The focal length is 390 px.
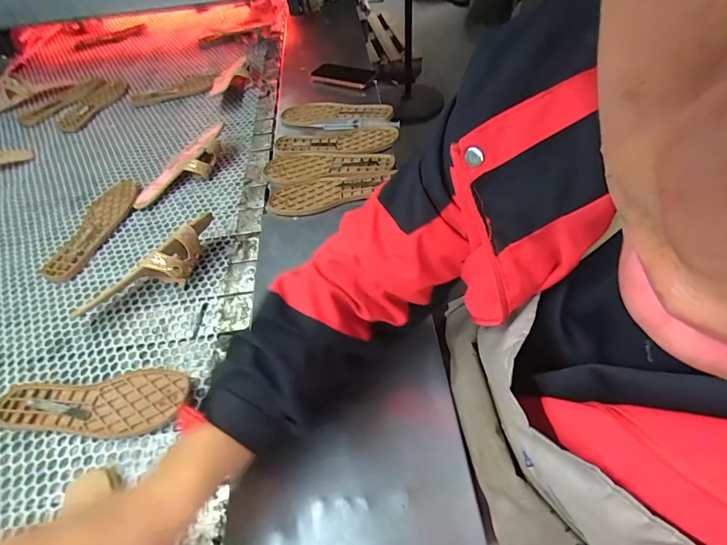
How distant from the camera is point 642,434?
0.663 feet

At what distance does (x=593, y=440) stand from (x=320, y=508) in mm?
273

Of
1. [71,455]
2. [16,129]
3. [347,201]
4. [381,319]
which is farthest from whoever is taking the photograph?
[16,129]

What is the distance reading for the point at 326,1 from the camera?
3.892 ft

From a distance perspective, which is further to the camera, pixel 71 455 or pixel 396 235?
pixel 71 455

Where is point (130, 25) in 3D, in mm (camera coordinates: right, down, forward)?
(-736, -778, 1239)

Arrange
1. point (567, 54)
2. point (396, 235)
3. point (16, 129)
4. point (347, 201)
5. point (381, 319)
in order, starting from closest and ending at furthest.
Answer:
point (567, 54), point (396, 235), point (381, 319), point (347, 201), point (16, 129)

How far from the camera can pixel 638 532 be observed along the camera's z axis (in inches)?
8.20

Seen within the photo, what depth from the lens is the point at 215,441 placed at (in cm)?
33.4

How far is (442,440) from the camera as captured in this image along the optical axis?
1.389ft

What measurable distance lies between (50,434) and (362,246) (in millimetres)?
456

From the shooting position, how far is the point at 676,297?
0.243 feet

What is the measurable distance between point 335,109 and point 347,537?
0.762 m

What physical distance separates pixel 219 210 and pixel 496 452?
0.601 m

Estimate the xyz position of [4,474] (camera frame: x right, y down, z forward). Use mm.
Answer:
(-420, 236, 460)

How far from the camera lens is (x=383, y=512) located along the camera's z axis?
380 mm

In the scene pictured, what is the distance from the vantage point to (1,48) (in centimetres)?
131.5

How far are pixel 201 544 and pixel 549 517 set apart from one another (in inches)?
13.31

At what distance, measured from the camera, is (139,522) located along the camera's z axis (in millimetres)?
292

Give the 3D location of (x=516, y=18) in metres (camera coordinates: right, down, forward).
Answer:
(0.796, -1.325, 2.050)

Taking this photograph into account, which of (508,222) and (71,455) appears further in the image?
(71,455)

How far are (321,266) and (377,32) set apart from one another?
92.54 inches

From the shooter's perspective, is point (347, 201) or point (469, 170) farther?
point (347, 201)
